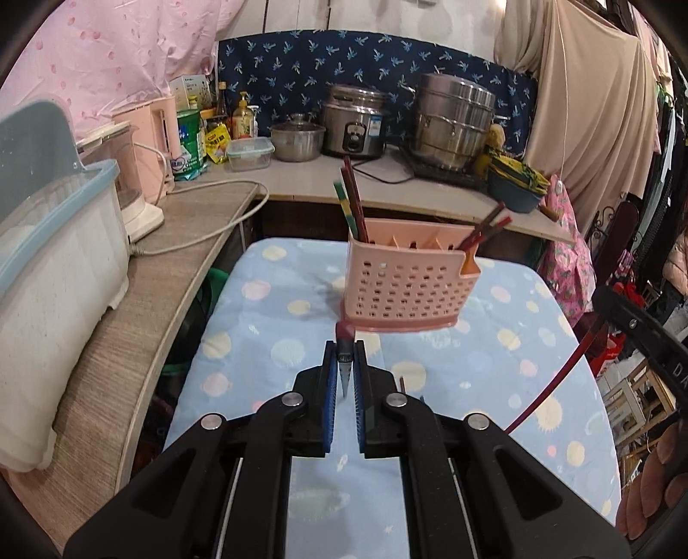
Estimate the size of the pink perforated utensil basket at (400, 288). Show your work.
Actual span ≈ 15.8 cm
Opposite edges: (407, 331), (416, 221)
Span in pixels = √((416 − 407)² + (331 − 221)²) = 110 px
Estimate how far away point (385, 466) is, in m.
0.232
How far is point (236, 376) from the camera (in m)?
0.296
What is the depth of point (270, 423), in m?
0.064
